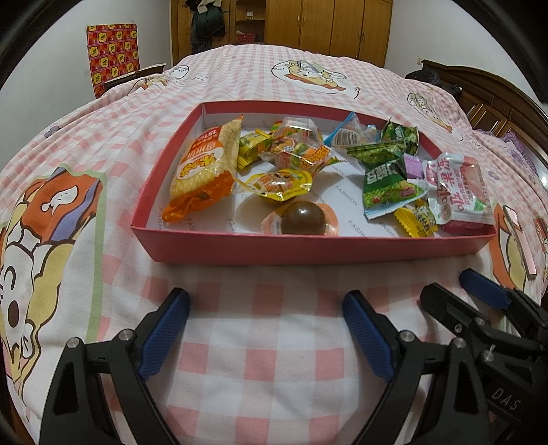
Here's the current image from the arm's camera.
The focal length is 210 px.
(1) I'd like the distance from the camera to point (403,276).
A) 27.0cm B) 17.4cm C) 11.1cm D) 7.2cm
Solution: C
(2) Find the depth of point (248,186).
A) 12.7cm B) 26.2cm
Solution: A
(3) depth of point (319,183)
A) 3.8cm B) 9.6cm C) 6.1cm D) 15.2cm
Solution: D
